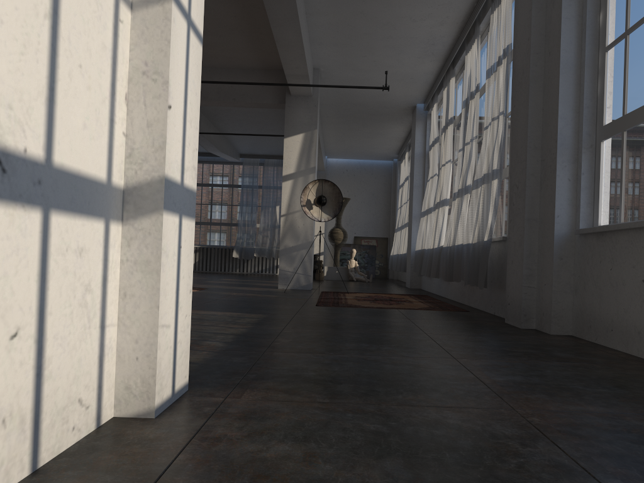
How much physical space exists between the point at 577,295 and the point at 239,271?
15.0m

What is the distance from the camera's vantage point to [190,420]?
1824 millimetres

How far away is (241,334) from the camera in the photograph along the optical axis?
12.8ft

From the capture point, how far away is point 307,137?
393 inches

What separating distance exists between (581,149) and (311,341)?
8.86 ft

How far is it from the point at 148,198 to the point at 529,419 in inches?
60.1

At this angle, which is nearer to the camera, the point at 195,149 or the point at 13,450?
the point at 13,450

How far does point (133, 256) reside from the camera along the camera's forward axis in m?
1.84

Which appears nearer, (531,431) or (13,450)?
(13,450)

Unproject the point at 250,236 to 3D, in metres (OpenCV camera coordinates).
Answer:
(-3.13, -0.56, 18.34)

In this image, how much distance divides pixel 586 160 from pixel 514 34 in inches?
82.6

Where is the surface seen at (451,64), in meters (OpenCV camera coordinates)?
(1.75, -3.13, 9.23)

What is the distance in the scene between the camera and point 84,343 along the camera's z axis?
160 cm

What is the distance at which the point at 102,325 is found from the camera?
1.72 metres

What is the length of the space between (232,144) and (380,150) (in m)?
4.52

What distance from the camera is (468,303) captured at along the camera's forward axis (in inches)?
297

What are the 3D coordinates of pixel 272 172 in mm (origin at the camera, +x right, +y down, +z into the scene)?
(-2476, -2720, 18689)

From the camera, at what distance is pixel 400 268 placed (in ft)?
46.4

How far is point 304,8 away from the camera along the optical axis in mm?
7454

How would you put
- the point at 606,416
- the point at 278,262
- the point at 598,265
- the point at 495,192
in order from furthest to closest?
the point at 278,262 → the point at 495,192 → the point at 598,265 → the point at 606,416

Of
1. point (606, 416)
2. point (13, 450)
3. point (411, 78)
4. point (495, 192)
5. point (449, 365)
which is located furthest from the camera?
point (411, 78)

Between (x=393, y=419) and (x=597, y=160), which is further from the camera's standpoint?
(x=597, y=160)

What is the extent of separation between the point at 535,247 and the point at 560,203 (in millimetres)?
517
